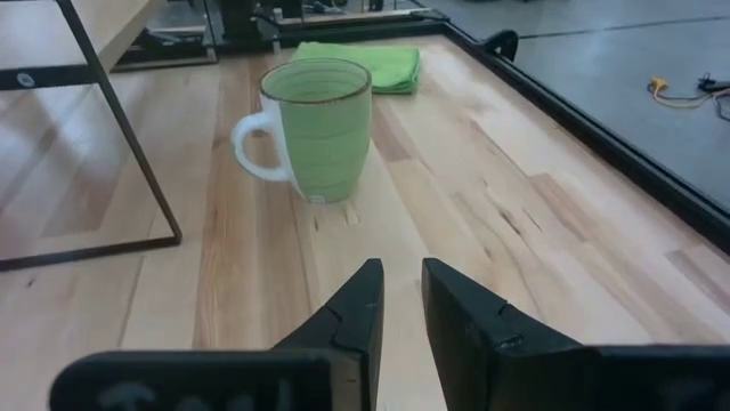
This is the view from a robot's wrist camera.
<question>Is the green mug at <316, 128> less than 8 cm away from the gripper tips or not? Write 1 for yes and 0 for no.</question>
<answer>0</answer>
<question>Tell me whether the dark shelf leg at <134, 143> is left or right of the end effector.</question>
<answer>Left</answer>
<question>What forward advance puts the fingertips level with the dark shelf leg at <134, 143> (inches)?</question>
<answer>Around 5.6 in</answer>
